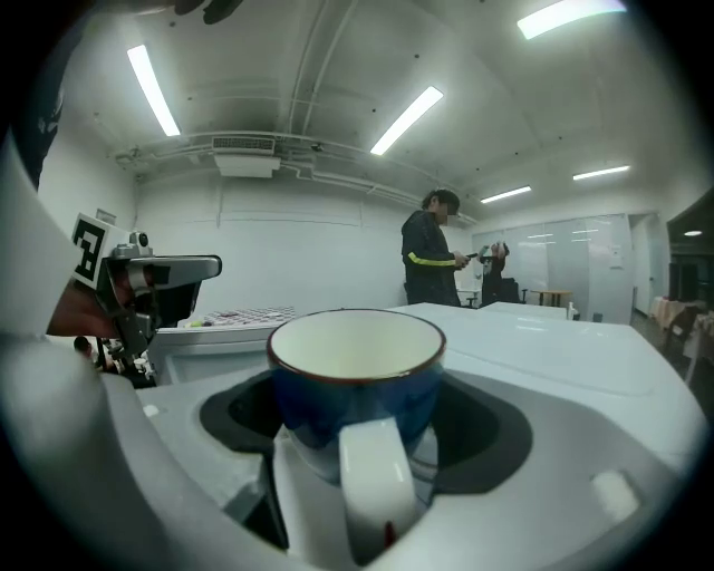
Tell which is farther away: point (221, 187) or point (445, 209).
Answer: point (221, 187)
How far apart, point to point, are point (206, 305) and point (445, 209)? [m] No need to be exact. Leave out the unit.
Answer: 3.6
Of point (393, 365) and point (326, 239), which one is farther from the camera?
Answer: point (326, 239)
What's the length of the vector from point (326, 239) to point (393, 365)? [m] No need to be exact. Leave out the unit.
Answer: 3.2
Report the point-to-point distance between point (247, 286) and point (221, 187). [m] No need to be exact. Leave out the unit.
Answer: 1.9
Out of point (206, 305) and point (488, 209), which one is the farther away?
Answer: point (488, 209)
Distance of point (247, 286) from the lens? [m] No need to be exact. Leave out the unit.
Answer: 2.6
